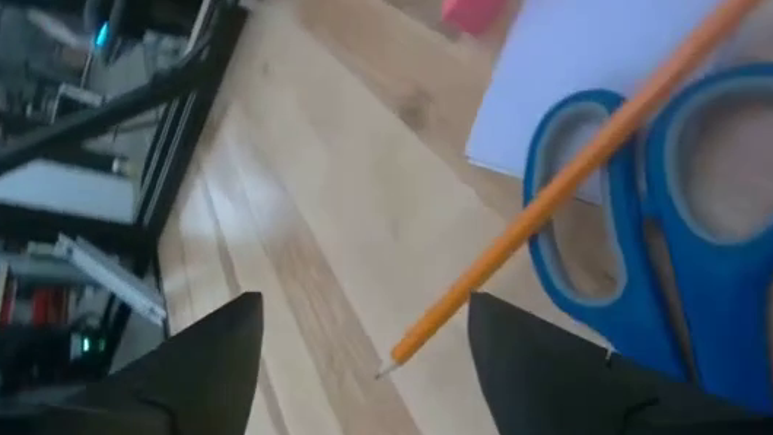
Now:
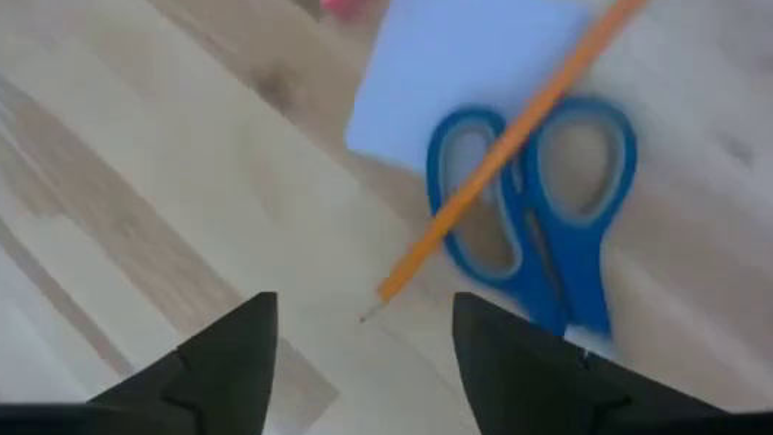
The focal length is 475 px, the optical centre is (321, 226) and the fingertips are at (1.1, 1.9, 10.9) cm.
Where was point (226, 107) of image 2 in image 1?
[376, 135]
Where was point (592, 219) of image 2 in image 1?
[753, 236]
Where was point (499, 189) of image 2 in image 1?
[609, 186]
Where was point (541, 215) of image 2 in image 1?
[665, 223]
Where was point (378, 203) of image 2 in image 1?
[488, 218]
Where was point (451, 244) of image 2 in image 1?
[536, 254]
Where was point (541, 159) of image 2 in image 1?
[672, 146]
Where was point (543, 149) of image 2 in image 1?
[676, 133]
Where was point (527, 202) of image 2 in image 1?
[646, 205]
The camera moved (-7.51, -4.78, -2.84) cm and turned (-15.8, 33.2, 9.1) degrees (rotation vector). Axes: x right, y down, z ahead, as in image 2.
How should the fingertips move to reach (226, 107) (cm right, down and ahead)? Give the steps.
Match in image 1: (376, 135)
Lens distortion: small
Without the rotation = (376, 135) rotated by (15.8, -33.2, -9.1) degrees = (39, -22)
Shift in x = 39 - 226 = -187 px
Pixels from centre = 39 - 321 = -282 px
Depth = (focal length * move right - pixels from centre * move ahead) / shift = (475 * (-7.51) - (-282) * (-2.84)) / (-187) = (-3567.25 - 800.88) / (-187) = -4368.13 / (-187) = 23.4 cm
Right of the camera = (x - centre x) * depth / focal length = (226 - 321) * 23.4 / 475 = -4.7 cm
Down from the camera = (y - centre y) * depth / focal length = (107 - 226) * 23.4 / 475 = -5.9 cm
Offset = (right, down, depth) - fingertips = (-4.7, -5.9, 23.4) - (1.1, 1.9, 10.9) = (-5.8, -7.8, 12.5) cm
Would closing now pinch that exact spot? no
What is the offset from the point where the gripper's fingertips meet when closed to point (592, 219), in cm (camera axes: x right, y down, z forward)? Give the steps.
Match in image 1: (753, 236)
Lens distortion: small
Without the rotation = (753, 236) rotated by (15.8, -33.2, -9.1) degrees = (393, 79)
Shift in x = 393 - 592 = -199 px
Pixels from centre = 393 - 321 = 72 px
Depth = (focal length * move right - pixels from centre * move ahead) / shift = (475 * (-7.51) - 72 * (-2.84)) / (-199) = (-3567.25 - (-204.48)) / (-199) = -3362.77 / (-199) = 16.9 cm
Right of the camera ≈ 9.8 cm
Down from the camera ≈ -0.3 cm
Offset = (right, down, depth) - fingertips = (9.8, -0.3, 16.9) - (1.1, 1.9, 10.9) = (8.7, -2.2, 6.0) cm
Would closing now pinch that exact spot? no
